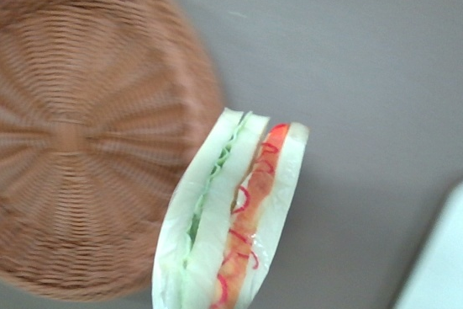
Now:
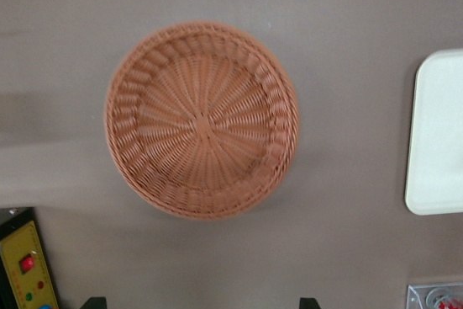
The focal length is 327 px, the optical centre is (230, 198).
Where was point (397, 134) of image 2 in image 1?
[380, 273]
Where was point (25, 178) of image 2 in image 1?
out of view
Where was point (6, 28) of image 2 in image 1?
out of view
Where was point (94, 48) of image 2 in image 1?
out of view
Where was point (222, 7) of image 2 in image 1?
out of view
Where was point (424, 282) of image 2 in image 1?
out of view
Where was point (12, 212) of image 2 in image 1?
out of view
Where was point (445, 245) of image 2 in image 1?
out of view
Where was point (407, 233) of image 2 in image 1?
out of view
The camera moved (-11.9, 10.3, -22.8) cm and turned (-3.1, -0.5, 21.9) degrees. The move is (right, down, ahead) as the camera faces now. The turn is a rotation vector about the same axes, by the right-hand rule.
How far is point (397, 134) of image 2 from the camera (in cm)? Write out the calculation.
In image 1: (380, 273)
Lens distortion: small
Corrected for the turn = (380, 273) rotated by (3.1, 0.5, -21.9) degrees = (396, 194)
Shift in y = 194 - 134 = 60 px
Pixels from centre = 194 - 198 = -4 px
Depth = (focal length * move down - pixels from centre * move ahead) / shift = (327 * 10.3 - (-4) * (-22.8)) / 60 = (3368.1 - 91.2) / 60 = 3276.9 / 60 = 54.6 cm
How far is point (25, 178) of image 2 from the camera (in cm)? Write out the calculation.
In image 1: out of view, so can't triangulate
Estimated depth ~ 58.0 cm
